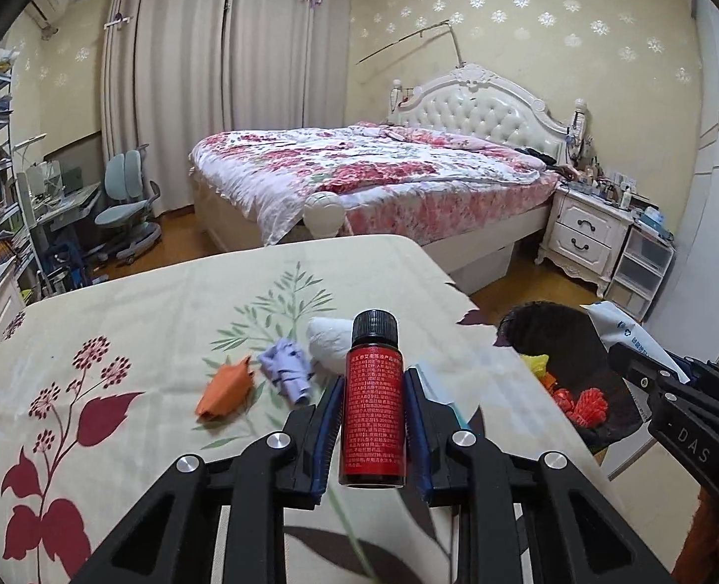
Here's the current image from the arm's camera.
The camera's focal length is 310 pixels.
The segment joining the bed at (369,182) and the white ball at (327,343) has a length of 644 mm.
The distance of the orange scrap at (225,391) from the small red bottle at (372,410) is about 146 mm.
The vector from the white nightstand at (588,227) to the flowered table at (120,331) has a length of 2035 mm.
Relative to the camera, the orange scrap at (225,391) sits at a depth of 197 mm.
